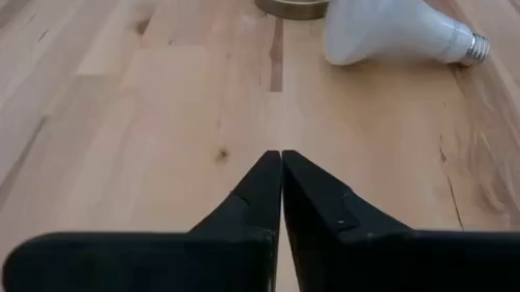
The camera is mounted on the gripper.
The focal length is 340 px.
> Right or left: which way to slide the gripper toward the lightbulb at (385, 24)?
right
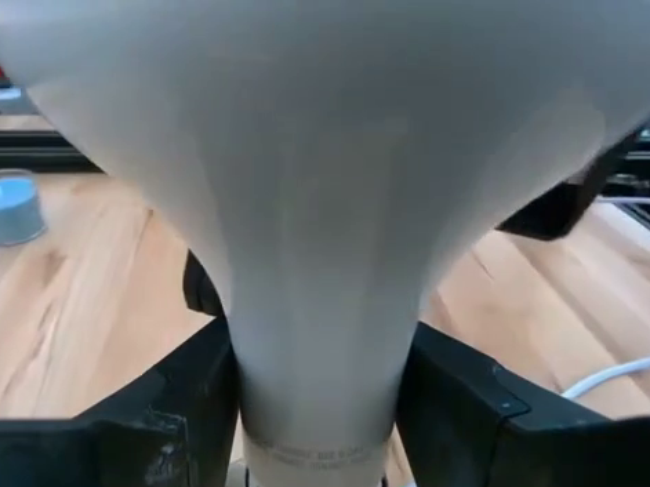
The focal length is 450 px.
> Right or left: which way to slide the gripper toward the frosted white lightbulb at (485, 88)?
right
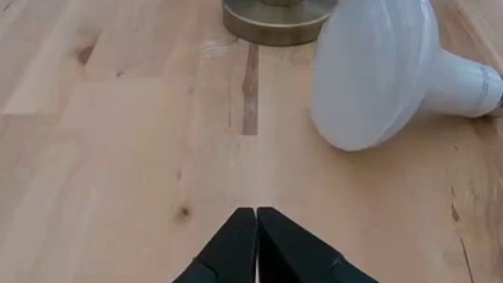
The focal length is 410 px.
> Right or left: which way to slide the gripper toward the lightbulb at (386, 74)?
right
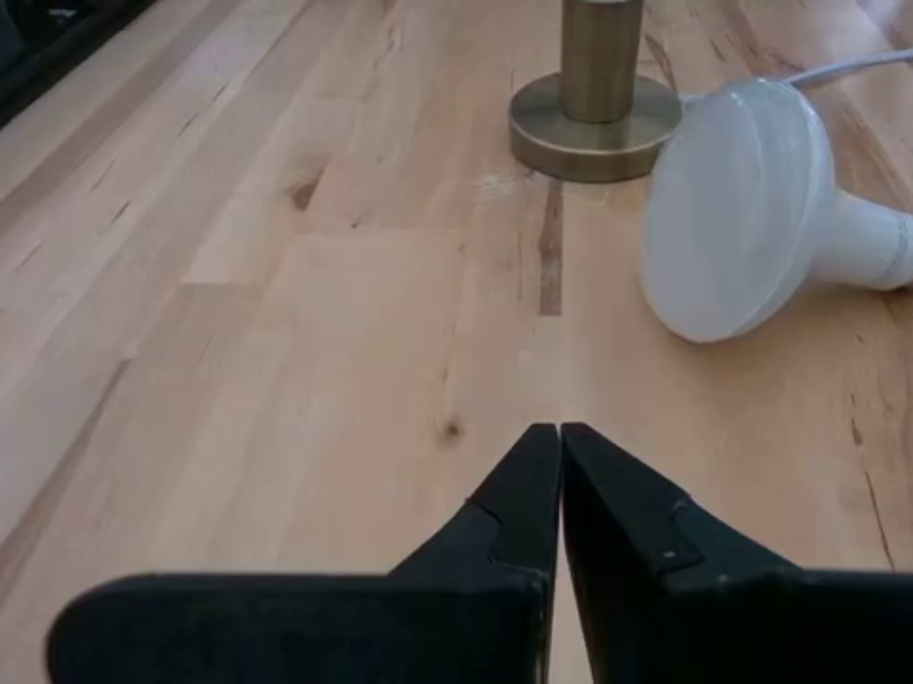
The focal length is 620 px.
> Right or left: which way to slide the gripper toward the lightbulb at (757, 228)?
right
